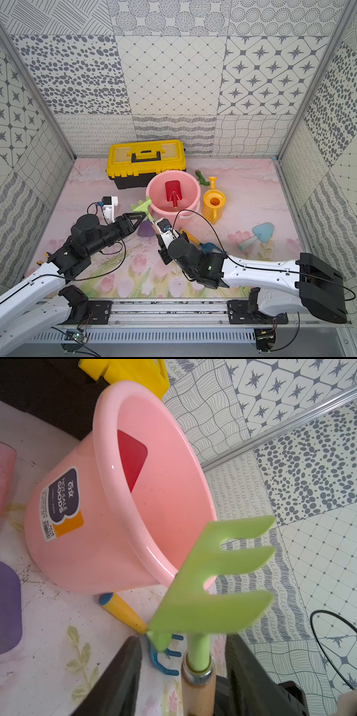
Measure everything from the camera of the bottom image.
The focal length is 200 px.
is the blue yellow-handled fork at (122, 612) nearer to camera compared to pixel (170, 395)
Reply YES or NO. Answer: YES
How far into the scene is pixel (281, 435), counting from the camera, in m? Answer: approx. 0.762 metres
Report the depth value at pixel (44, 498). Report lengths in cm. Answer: approx. 20.6 centimetres
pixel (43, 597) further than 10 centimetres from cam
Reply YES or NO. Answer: YES
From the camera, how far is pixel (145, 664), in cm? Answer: approx. 35.5 centimetres
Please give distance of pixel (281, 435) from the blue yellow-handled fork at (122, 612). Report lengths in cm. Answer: approx. 81.9 centimetres
